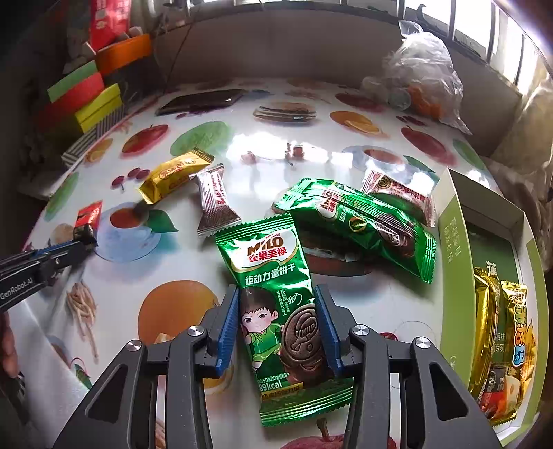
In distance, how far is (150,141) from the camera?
256mm

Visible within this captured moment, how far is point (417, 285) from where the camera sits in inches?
4.96

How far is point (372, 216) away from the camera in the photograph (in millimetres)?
143

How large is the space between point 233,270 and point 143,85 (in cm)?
67.4

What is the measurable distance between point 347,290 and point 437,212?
12.2cm

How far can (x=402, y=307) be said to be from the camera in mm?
118

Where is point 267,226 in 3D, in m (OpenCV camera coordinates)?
(-0.005, -0.006, 0.141)

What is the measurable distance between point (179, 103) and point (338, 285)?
1.343 feet

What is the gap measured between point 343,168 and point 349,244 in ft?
0.29

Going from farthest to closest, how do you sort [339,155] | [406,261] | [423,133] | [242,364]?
[423,133], [339,155], [406,261], [242,364]

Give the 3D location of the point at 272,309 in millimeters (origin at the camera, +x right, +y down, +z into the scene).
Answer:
(-2, 40, 109)

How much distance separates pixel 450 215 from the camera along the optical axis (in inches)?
5.14

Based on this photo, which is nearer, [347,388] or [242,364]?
[347,388]

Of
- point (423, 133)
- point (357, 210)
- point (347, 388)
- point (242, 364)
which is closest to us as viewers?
point (347, 388)

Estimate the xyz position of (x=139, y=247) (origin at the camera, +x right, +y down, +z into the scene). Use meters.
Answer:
(-0.114, 0.010, 0.152)

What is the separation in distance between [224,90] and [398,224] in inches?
15.20

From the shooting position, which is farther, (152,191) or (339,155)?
(339,155)

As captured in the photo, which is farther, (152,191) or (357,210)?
(152,191)

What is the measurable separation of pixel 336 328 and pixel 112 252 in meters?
0.19

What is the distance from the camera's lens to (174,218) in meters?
0.17

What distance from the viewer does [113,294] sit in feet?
0.42

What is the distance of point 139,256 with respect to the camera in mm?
147

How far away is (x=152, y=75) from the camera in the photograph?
42.2 centimetres
